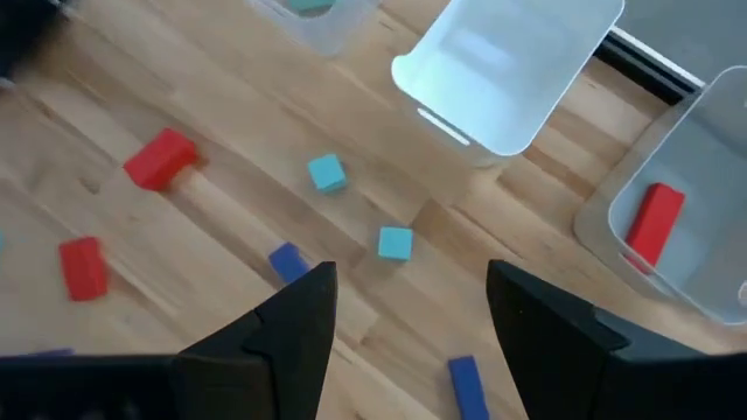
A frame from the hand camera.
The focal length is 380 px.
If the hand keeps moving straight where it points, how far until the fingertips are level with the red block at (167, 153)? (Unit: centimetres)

Roughly 27.9 centimetres.

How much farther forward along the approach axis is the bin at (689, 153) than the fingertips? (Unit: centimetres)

Roughly 29.4 centimetres.

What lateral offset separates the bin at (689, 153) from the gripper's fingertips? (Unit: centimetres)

31.2 centimetres right.

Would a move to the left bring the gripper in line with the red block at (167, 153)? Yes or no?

Yes.

